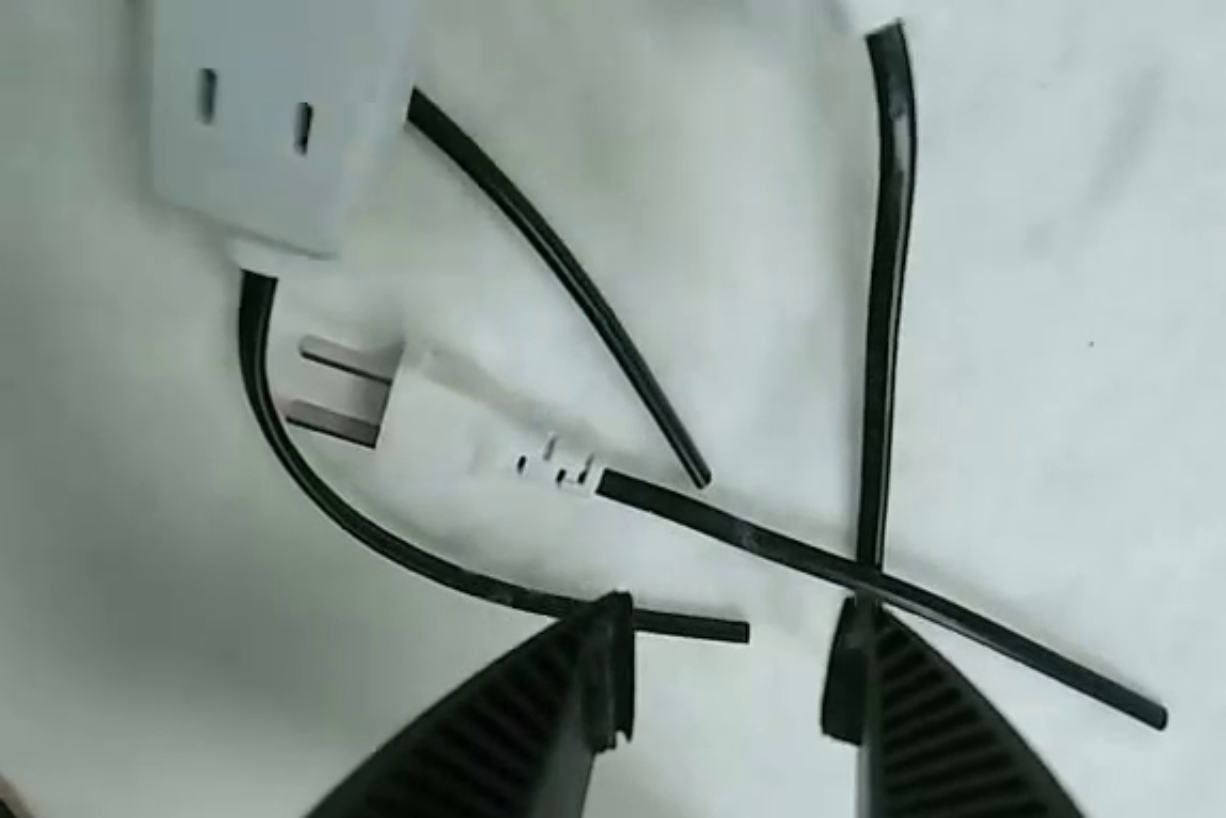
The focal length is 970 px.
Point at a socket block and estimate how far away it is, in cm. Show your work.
Pixel: (280, 118)
Endpoints: (148, 129), (398, 129)
Span in the image = 398 − 148 = 250 px
Real span ≈ 3.2 cm
Depth = focal length × real span ÷ span in the image = 970 × 3.2 ÷ 250 = 12.4 cm
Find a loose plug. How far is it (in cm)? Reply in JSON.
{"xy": [409, 417], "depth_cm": 16.0}
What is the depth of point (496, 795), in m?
0.095
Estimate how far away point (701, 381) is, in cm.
16.7
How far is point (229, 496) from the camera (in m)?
0.181
